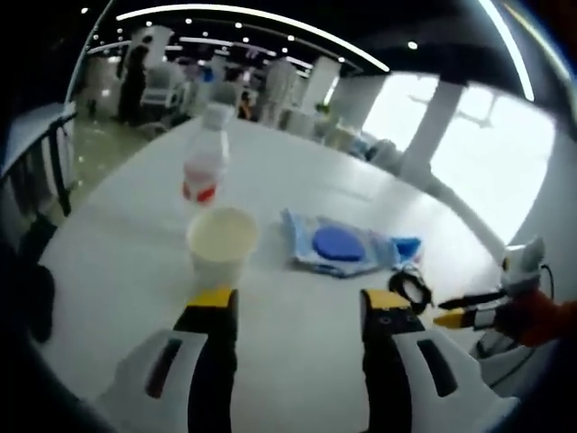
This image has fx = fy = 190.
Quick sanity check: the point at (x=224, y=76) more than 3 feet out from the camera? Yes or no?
yes

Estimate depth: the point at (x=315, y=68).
About 13.5 feet from the camera.

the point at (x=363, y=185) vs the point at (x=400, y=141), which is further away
The more distant is the point at (x=400, y=141).

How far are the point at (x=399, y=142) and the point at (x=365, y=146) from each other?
I'd say 2.9 feet.

